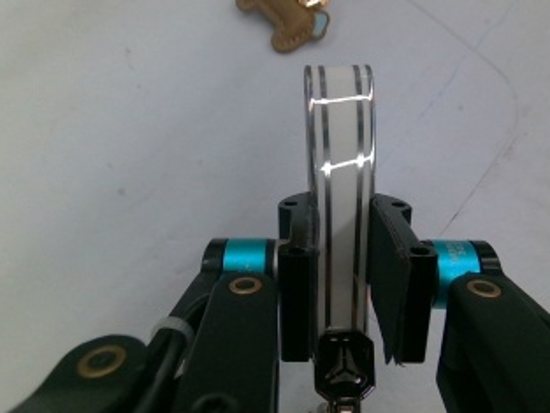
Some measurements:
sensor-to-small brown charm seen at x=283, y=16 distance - 16.5 cm
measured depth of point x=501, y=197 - 15.2 cm
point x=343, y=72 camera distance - 9.2 cm
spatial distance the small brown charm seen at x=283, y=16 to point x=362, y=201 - 11.1 cm
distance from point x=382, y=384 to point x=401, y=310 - 7.4 cm
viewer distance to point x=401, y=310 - 7.6 cm
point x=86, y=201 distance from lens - 15.2 cm
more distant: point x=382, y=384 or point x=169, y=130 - point x=169, y=130
